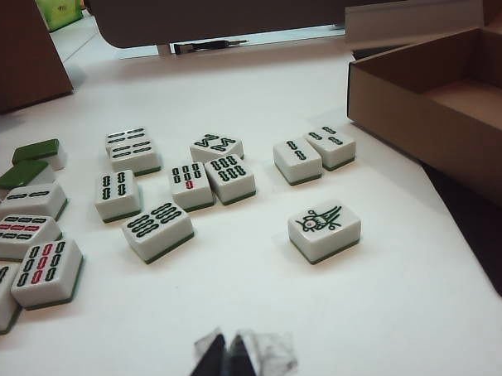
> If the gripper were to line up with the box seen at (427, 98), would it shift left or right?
right
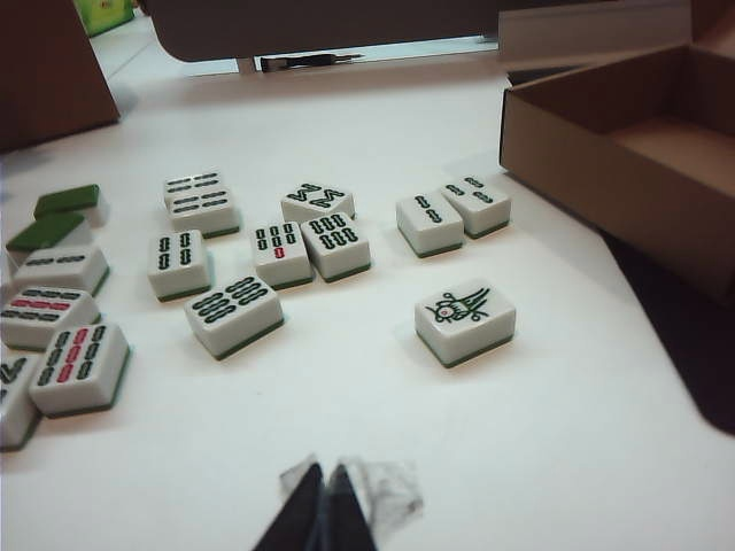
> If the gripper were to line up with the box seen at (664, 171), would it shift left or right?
right
